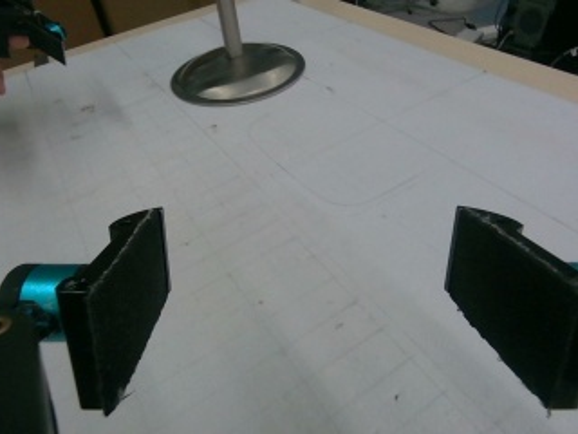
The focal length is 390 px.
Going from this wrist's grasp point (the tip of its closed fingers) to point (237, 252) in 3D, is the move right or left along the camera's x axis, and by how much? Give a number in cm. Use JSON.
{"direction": "left", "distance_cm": 3.4}

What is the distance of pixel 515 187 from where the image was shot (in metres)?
0.262

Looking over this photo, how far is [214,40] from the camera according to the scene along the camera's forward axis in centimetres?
50.9

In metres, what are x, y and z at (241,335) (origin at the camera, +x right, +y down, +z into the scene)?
(-0.025, 0.061, 0.200)

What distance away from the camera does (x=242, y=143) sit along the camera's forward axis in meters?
0.328

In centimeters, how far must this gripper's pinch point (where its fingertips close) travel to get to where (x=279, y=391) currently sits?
9.8

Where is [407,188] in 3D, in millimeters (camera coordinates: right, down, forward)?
(79, -19, 270)

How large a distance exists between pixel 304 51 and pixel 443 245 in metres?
0.312

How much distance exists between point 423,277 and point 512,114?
0.609ft

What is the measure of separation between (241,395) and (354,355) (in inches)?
2.20

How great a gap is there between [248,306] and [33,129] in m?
0.324

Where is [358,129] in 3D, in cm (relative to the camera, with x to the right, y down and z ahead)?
(5.7, -7.2, 32.7)

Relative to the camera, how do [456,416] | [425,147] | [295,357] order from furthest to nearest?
1. [425,147]
2. [295,357]
3. [456,416]

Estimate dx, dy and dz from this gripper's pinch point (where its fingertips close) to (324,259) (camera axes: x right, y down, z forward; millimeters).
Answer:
(18, 18, 119)

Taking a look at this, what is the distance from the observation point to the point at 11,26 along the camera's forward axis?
1.011ft

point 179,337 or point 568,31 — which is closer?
point 179,337

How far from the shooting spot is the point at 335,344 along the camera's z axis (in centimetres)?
19.2

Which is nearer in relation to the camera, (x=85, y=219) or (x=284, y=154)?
(x=85, y=219)

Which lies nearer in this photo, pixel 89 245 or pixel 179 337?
pixel 179 337

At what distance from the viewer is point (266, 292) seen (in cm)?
21.9

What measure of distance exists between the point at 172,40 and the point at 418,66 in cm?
32.7

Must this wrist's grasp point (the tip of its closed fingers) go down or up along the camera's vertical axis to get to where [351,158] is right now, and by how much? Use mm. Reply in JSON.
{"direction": "up", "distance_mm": 51}

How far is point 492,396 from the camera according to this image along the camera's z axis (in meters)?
0.168

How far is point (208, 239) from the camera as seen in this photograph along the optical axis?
25.2 cm

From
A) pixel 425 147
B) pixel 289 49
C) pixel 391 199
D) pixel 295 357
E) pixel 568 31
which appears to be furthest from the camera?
pixel 568 31

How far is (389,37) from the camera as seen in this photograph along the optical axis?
0.463 meters

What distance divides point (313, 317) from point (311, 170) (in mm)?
124
